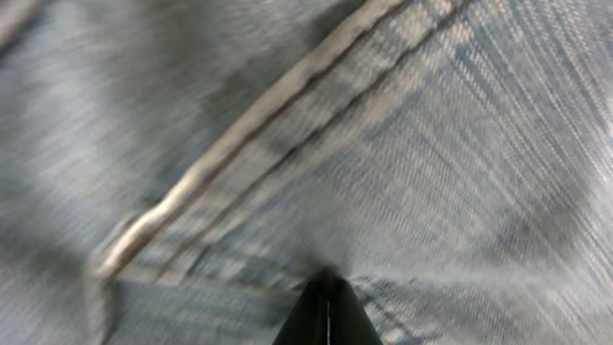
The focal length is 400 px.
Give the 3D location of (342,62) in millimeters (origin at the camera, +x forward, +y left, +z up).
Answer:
(78, -7, 22)

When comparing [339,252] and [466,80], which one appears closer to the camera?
[466,80]

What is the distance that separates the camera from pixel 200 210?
0.094 metres

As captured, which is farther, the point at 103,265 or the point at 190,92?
the point at 103,265

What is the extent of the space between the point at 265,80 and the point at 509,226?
0.232 ft

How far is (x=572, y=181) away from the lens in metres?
0.093

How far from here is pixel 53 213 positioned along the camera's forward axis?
96 millimetres

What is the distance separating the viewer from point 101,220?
96 millimetres

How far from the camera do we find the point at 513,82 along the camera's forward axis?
81mm

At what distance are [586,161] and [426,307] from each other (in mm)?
56

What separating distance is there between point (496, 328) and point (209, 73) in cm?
10.7

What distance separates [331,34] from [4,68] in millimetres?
63

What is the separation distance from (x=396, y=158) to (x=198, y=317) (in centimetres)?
6.8

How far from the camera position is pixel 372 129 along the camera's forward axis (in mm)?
85

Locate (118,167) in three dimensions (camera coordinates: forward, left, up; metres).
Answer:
(0.090, 0.041, 0.001)

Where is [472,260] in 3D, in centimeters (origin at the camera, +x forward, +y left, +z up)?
(10.4, -4.4, -2.3)

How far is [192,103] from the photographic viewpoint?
0.083m

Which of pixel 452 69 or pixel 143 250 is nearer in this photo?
pixel 452 69

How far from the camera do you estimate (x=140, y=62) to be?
7.9cm

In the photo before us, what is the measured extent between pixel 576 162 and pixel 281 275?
7.7 centimetres

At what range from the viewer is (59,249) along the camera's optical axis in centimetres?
10.0
